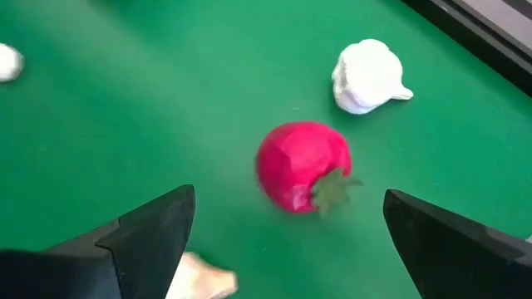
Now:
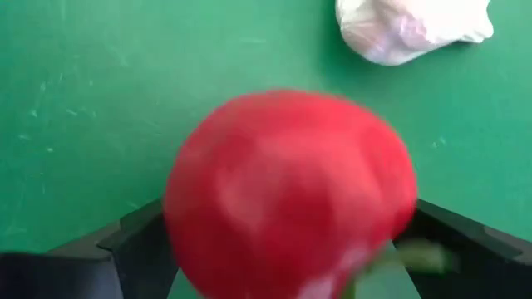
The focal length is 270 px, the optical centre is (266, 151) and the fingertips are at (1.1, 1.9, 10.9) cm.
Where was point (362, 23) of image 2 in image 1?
[341, 94]
